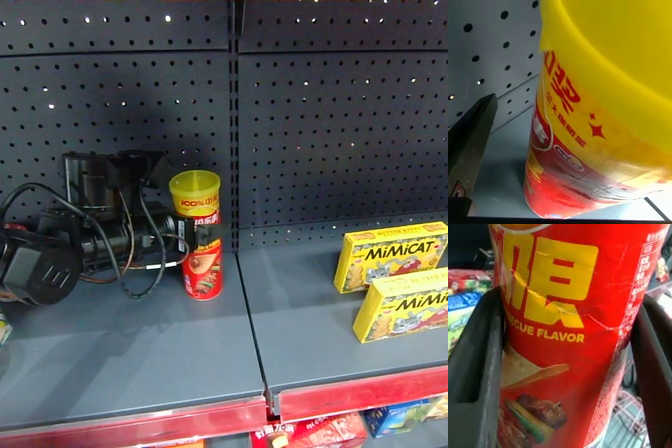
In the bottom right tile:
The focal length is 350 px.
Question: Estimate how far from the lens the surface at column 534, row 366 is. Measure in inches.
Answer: about 4.3 in

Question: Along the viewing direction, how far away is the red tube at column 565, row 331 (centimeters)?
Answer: about 9.9 cm

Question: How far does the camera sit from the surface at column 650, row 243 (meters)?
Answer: about 0.089 m

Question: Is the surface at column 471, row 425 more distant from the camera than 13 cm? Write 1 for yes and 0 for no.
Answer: 0

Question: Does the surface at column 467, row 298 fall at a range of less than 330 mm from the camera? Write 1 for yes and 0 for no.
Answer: 0

